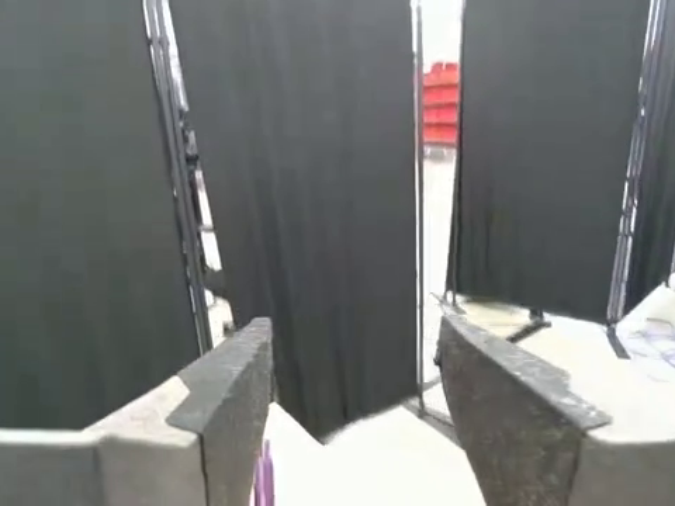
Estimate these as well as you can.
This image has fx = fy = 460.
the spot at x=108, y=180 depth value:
112 cm
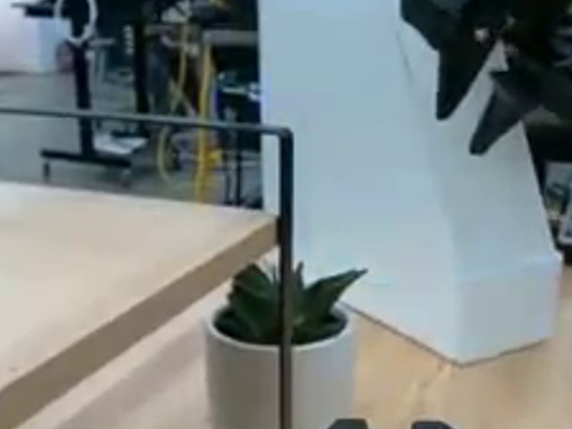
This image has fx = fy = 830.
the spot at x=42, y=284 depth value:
26 cm
